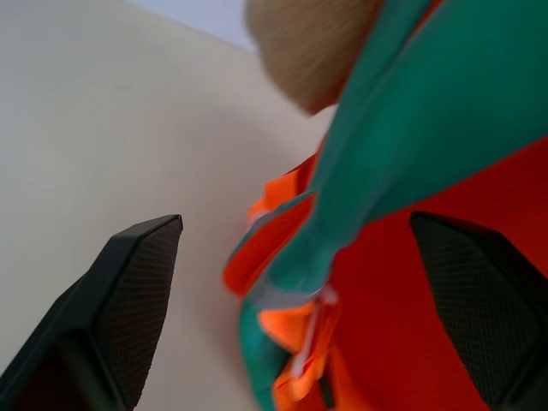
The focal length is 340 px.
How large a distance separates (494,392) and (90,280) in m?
0.084

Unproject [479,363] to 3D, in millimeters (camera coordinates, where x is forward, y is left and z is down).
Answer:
(73, -46, 34)

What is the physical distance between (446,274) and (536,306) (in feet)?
0.089

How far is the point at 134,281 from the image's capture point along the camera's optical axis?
69 mm

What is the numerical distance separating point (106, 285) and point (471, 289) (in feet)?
0.254

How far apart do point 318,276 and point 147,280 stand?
0.050 m

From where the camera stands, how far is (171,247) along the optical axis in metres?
0.095

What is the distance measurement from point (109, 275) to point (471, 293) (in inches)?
3.06

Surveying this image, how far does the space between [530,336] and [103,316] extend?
0.249 feet

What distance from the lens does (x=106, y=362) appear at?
6.1cm

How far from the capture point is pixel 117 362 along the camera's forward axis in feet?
0.208

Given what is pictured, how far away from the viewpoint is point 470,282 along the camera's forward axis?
0.076m

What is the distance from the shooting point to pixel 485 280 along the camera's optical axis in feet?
0.235

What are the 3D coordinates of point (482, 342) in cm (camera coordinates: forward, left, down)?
(7.2, -4.6, 3.0)

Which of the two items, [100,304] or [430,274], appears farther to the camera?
[430,274]

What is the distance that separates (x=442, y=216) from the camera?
0.091 m

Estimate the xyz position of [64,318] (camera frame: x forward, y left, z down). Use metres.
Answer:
(0.057, 0.035, 0.019)

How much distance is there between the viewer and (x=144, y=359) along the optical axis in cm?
7.4

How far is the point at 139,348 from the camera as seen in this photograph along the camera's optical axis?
7.2 centimetres

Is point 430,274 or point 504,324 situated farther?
point 430,274
